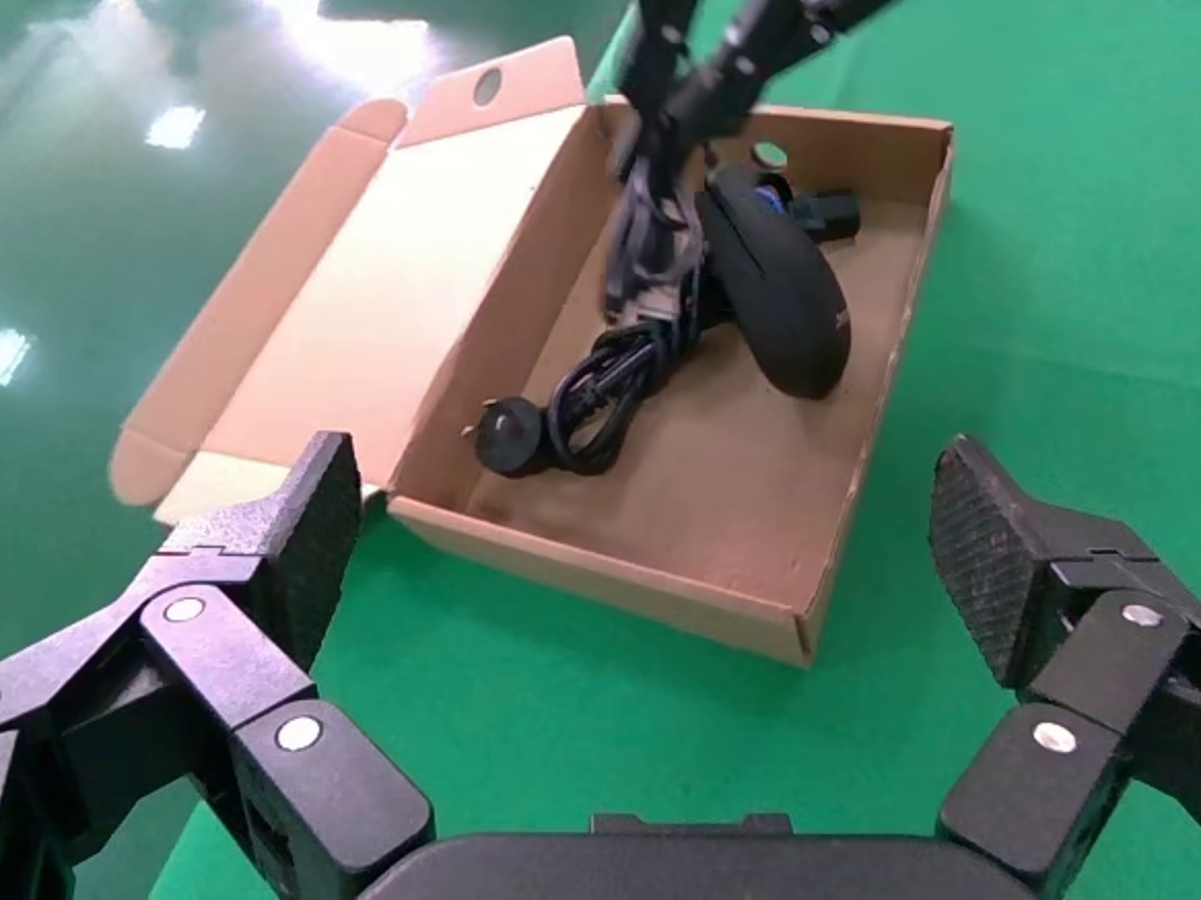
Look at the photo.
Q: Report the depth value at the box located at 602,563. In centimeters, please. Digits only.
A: 34.0
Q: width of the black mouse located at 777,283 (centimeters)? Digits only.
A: 4.1
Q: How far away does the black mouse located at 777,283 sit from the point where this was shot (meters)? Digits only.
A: 0.350
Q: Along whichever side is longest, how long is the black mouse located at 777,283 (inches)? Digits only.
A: 3.9
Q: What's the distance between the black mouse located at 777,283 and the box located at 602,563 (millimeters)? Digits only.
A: 128
